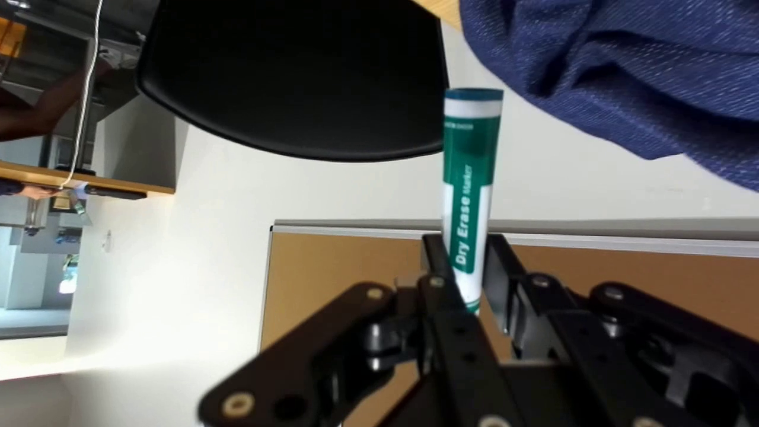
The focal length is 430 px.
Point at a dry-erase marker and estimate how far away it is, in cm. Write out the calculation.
Location: (470, 172)
Endpoints: (443, 197), (490, 202)
Apparent span = √((490 - 443)² + (202 - 197)²) = 47 px
Actual span ≈ 1.6 cm
Distance from the camera = focal length · actual span / apparent span = 430 · 1.6 / 47 = 14.6 cm
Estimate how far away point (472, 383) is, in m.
0.08
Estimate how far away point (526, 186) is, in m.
0.75
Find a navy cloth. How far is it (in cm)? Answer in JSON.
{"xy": [634, 77], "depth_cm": 29.2}
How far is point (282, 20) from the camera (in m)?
0.64
